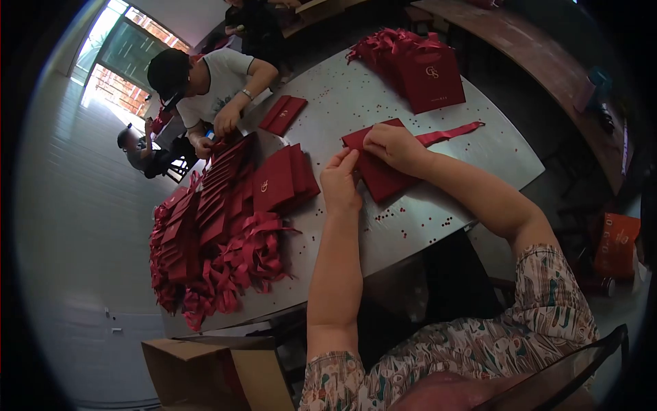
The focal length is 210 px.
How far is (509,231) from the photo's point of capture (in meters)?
0.25

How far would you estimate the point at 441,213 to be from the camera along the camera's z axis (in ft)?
1.17

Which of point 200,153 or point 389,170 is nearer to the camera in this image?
point 389,170

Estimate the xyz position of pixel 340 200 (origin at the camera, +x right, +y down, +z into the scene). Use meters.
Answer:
(0.005, -0.027, 0.340)

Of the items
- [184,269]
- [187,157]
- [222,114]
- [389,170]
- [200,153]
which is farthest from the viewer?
[187,157]

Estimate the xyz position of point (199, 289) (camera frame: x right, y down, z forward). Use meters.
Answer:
(-0.414, 0.218, 0.511)

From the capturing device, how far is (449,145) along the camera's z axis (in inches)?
14.59

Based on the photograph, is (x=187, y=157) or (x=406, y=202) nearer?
(x=406, y=202)

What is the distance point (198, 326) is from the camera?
0.54 meters

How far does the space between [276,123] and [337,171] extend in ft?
1.22

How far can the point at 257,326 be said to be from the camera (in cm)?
128.6

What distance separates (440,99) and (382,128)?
0.699ft

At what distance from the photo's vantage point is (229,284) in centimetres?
48.3

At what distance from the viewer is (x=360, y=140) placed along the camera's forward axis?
36.9cm

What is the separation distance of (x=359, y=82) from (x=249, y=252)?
1.748 ft

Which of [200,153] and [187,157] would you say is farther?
[187,157]

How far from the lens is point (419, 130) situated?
40.4 centimetres

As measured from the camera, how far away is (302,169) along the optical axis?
471 mm

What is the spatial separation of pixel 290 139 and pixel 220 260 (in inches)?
15.08

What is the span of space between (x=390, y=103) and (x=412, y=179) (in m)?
0.21

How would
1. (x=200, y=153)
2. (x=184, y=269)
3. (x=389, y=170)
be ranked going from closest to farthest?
(x=389, y=170) → (x=184, y=269) → (x=200, y=153)

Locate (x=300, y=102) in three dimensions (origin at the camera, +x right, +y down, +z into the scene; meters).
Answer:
(-0.109, -0.349, 0.562)

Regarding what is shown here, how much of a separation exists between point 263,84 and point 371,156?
1.747 feet
